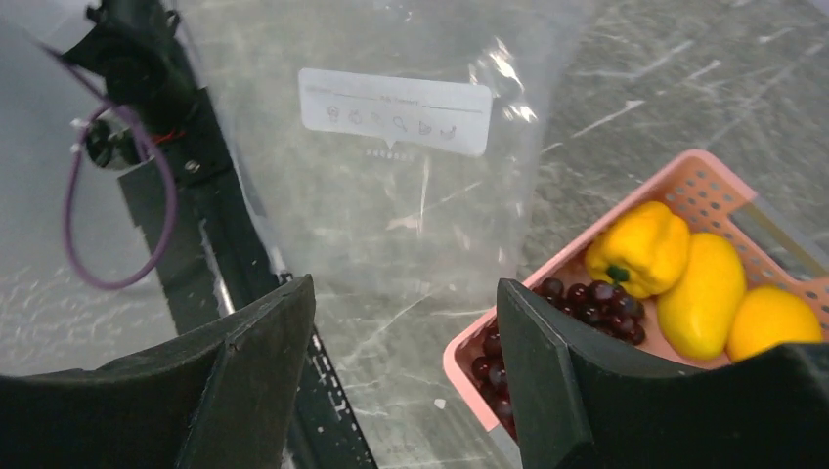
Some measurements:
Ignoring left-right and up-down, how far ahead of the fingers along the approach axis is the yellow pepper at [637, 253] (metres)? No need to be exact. 0.13 m along the approach axis.
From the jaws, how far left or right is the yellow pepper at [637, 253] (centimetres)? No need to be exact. Best guess: 18 cm right.
